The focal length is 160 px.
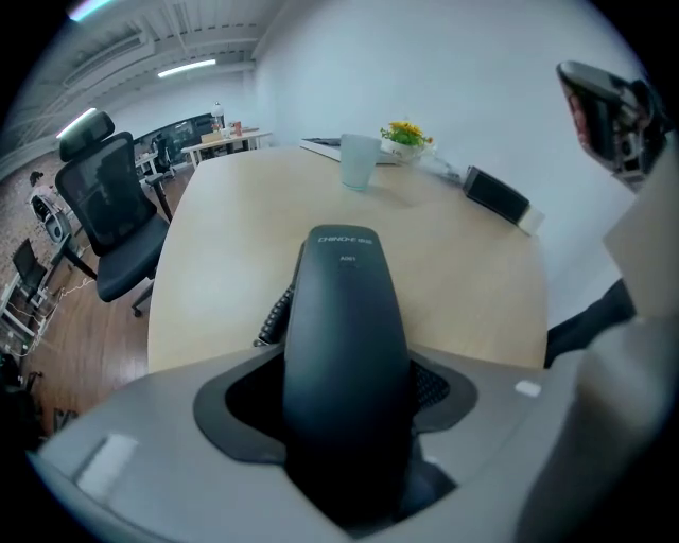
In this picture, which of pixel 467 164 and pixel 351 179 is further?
pixel 467 164

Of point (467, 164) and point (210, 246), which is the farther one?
point (467, 164)

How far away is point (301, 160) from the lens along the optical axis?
43.1 cm

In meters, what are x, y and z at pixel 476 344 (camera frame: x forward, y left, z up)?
(0.114, -0.127, -0.068)

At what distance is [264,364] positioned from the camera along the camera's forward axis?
0.252 feet

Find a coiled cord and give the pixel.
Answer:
(275,315)

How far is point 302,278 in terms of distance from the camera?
106 mm

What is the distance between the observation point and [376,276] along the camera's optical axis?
0.355 feet

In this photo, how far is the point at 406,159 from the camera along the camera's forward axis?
1.857 ft

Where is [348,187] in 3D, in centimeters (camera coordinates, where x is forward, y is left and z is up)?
(30.4, -1.7, 17.2)

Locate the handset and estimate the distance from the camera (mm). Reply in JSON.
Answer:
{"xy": [345, 309], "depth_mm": 96}

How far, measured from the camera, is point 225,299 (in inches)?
4.67

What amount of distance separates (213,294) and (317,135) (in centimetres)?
190.3

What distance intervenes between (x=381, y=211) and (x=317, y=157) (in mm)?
394

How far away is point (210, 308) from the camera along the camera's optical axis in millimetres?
111

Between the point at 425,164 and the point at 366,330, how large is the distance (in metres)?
0.710

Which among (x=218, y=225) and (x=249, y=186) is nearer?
(x=218, y=225)

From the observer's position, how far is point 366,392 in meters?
0.070

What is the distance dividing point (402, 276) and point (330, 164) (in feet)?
1.374
